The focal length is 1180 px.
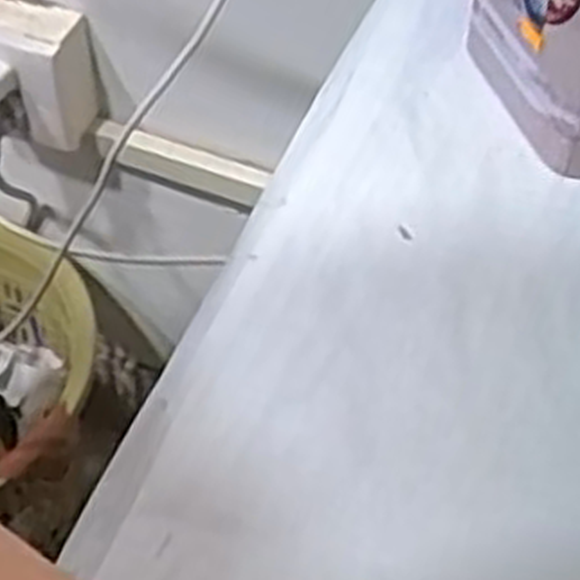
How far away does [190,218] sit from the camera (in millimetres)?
827

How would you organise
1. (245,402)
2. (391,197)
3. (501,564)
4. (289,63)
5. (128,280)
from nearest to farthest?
(501,564)
(245,402)
(391,197)
(289,63)
(128,280)

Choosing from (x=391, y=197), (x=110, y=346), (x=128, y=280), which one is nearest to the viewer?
(x=391, y=197)

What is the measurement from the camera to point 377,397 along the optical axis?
29.8cm

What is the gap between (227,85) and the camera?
70.6 cm

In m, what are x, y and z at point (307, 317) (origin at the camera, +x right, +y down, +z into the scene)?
(0.005, 0.007, 0.311)

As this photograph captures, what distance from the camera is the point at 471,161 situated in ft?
1.132

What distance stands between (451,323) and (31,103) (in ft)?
1.577

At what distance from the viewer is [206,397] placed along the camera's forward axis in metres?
0.302

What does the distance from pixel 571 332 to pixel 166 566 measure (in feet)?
0.394

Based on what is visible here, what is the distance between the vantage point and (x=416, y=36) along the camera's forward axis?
37.8cm

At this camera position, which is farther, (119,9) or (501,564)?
(119,9)

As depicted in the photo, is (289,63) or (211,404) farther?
(289,63)

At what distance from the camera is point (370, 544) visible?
277 millimetres

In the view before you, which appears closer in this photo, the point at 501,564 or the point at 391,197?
the point at 501,564

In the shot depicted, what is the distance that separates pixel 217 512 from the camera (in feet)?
0.925

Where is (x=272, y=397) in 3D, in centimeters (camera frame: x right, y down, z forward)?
(-0.4, 2.7, 29.8)

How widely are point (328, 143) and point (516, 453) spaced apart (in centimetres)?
11.4

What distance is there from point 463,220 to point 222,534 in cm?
11.4

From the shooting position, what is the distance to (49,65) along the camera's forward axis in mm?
700

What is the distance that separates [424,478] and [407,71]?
0.458 ft

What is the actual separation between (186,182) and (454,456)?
51.3 cm

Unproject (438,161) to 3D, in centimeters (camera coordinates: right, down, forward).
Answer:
(4.4, -3.8, 34.3)
